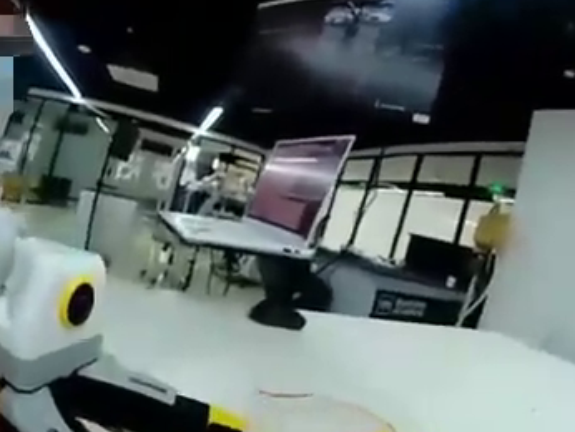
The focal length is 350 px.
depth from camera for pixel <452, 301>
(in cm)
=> 247.7 cm.
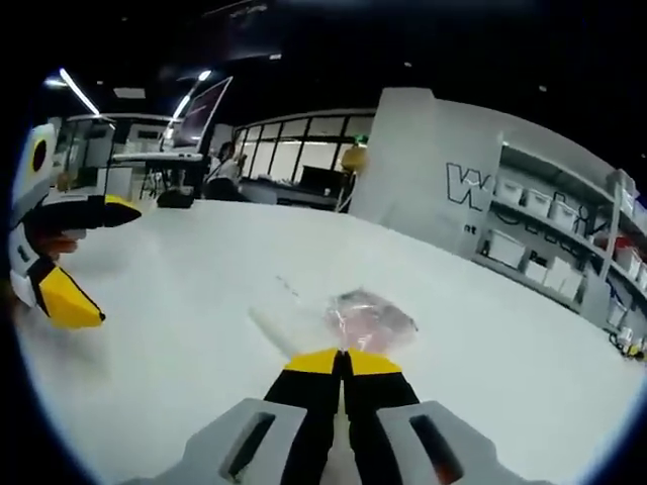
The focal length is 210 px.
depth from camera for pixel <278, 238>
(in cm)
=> 37.7 cm.
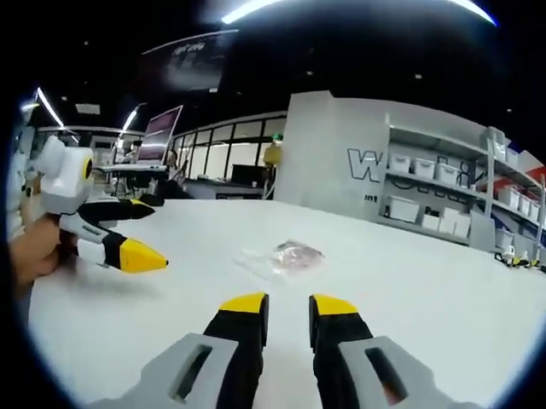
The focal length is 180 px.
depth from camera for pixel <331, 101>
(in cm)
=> 249.0 cm.
